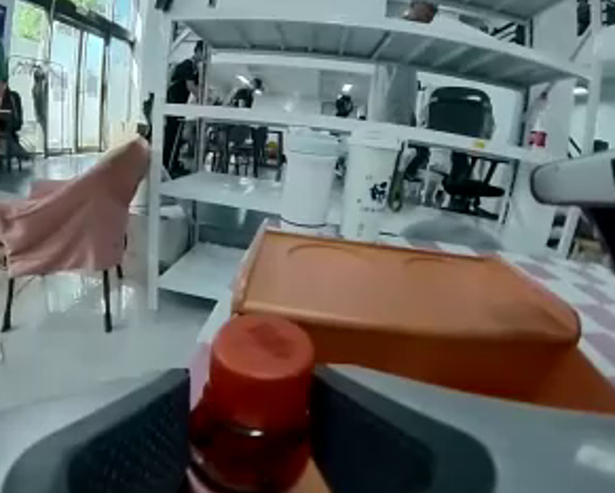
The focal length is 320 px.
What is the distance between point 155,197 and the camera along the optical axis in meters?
1.333

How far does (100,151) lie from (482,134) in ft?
19.166

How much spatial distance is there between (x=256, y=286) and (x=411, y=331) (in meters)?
0.094

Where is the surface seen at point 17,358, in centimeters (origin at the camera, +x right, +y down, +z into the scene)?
(-113.4, 50.5, 94.6)

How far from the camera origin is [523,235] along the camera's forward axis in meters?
1.696

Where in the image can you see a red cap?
[252, 375]

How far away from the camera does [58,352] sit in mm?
1067

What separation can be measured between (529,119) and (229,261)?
6.047 ft

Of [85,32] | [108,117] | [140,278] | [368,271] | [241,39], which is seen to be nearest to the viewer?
[368,271]

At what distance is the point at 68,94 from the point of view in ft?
11.972

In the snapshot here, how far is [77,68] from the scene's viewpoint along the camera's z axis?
3.678 meters

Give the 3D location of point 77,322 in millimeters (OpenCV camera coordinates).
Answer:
(-1072, 399, 1266)

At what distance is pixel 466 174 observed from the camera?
2932 millimetres

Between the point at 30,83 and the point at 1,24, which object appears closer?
the point at 1,24

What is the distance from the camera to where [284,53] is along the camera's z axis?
64.98 inches

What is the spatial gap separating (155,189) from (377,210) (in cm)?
115.1

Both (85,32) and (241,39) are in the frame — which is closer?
(241,39)

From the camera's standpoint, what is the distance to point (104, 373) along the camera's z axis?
3.543 feet
